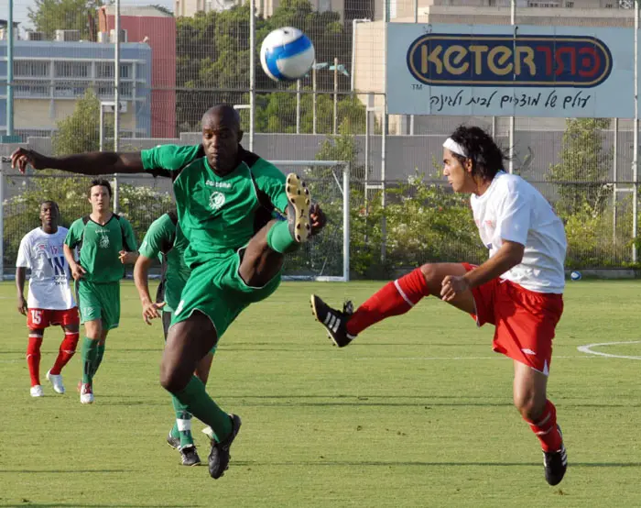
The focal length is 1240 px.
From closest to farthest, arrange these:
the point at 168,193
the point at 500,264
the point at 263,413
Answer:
the point at 500,264, the point at 263,413, the point at 168,193

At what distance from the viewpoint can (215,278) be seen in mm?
7262

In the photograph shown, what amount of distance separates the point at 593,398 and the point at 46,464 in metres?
5.48

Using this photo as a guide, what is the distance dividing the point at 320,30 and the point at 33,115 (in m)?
14.8

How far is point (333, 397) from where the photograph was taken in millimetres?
11625

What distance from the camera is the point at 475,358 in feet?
49.4

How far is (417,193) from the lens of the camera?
1249 inches

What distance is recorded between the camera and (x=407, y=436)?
9.38 metres

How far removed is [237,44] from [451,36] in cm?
574

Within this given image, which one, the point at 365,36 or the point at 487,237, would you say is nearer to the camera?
the point at 487,237

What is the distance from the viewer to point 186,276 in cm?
919

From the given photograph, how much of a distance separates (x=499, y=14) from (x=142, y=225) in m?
29.7

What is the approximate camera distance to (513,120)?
103ft

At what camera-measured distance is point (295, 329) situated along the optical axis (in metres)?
18.9

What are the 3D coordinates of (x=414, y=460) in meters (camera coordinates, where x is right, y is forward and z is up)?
(0.63, 8.39, -1.39)

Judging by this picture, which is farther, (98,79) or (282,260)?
(98,79)

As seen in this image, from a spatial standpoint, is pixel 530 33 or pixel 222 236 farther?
pixel 530 33

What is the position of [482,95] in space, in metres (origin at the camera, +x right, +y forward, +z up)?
(4.04, 31.14, 3.95)

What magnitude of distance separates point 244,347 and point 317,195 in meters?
14.1

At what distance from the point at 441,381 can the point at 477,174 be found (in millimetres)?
5828

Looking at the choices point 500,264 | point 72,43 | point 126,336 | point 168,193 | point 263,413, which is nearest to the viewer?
point 500,264

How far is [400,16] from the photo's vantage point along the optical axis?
38.2 m

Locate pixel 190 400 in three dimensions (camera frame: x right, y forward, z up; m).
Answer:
(-0.76, 7.25, -0.85)
